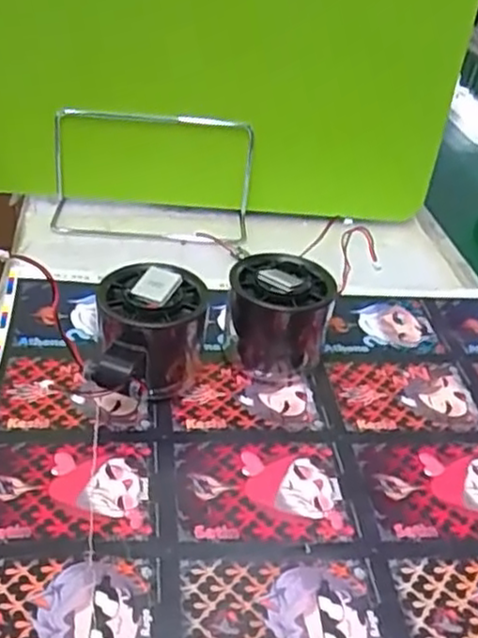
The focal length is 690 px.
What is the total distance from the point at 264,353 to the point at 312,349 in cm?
2.9

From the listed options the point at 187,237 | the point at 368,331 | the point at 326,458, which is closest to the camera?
the point at 326,458

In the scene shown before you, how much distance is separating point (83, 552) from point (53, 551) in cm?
1.3

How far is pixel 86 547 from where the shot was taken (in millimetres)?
288

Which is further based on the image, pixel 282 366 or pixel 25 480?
pixel 282 366

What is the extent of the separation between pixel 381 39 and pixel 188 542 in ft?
1.09

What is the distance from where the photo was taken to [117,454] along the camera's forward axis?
33.5 cm

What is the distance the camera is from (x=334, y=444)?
1.166ft

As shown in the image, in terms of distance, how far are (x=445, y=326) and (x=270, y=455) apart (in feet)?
0.55

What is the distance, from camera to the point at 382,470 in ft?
1.13

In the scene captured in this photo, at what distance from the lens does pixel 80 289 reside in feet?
1.43

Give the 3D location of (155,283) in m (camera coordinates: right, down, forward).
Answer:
(-0.044, -0.019, 0.357)

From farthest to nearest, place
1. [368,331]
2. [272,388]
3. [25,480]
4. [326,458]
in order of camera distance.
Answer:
[368,331], [272,388], [326,458], [25,480]

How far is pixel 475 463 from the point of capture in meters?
0.35

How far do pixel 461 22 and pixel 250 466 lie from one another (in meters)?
0.33

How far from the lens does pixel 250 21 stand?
0.35m

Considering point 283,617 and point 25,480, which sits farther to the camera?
point 25,480

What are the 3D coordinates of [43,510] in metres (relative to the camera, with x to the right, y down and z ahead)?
(-0.087, 0.085, 0.302)

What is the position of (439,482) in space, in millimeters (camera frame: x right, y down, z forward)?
(97, 80, 343)

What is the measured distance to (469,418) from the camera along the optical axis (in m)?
0.38

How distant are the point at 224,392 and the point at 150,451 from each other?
60 millimetres

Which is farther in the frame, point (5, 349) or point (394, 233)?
point (394, 233)

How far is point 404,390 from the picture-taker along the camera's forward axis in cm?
39.7
